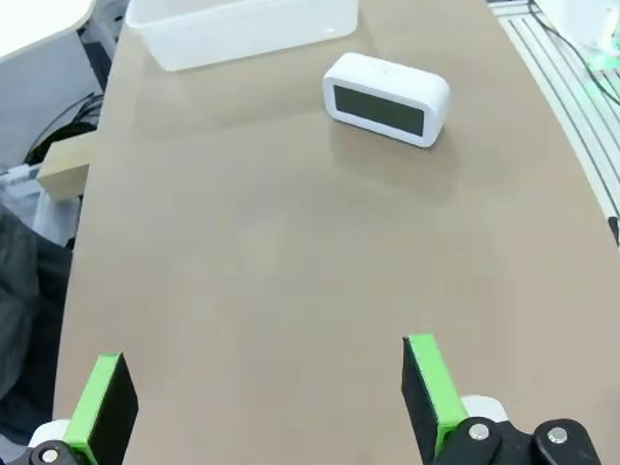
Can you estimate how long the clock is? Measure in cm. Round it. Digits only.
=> 14
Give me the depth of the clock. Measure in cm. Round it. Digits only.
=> 50
